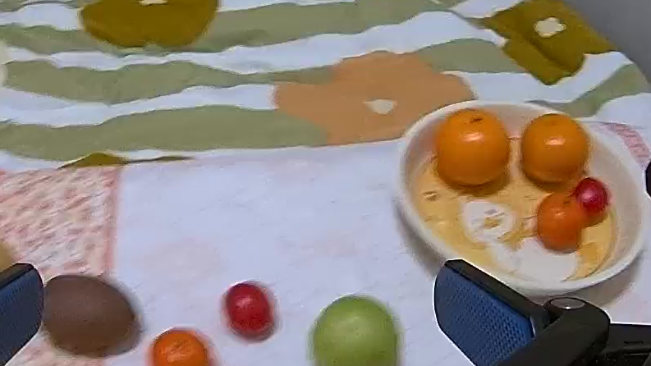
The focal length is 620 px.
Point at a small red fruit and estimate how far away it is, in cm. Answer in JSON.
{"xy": [249, 313], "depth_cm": 35.6}
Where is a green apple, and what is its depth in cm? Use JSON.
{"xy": [355, 335], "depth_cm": 31.2}
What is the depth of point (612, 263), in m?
0.353
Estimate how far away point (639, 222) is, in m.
0.368
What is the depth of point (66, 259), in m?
0.420
